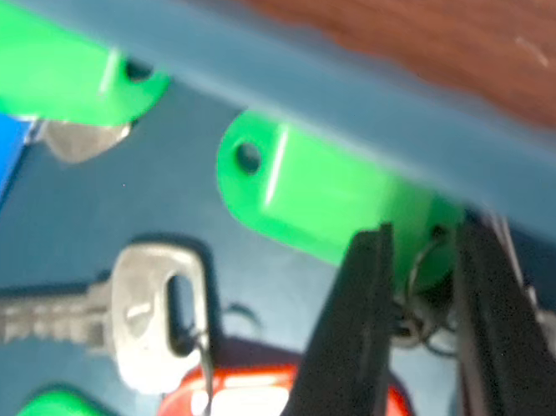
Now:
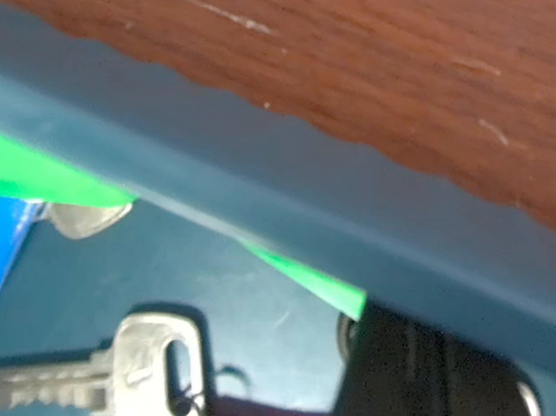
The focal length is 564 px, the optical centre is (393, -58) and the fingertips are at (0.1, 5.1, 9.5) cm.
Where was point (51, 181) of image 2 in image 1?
[43, 95]
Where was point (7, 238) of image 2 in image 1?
out of view
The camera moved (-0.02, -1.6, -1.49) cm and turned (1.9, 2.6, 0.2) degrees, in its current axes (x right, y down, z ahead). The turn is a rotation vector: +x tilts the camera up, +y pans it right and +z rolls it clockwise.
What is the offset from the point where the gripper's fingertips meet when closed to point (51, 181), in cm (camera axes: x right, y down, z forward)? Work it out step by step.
Match in image 1: (43, 95)
Lens distortion: small, but non-square pixels can throw off triangulation
Depth ≈ 12.1 cm
Right of the camera ≈ -7.4 cm
Down from the camera ≈ 4.8 cm
Offset = (right, down, depth) − fingertips = (-7.4, 4.8, 12.1) − (0.1, 5.1, 9.5) = (-7.5, -0.3, 2.6) cm
Between the fingers? no
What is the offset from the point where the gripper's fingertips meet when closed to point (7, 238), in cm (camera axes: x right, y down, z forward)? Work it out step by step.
Match in image 1: out of view, so can't triangulate
Depth ≈ 12.5 cm
Right of the camera ≈ -8.6 cm
Down from the camera ≈ 6.1 cm
Offset = (right, down, depth) − fingertips = (-8.6, 6.1, 12.5) − (0.1, 5.1, 9.5) = (-8.7, 1.0, 3.0) cm
Between the fingers? no
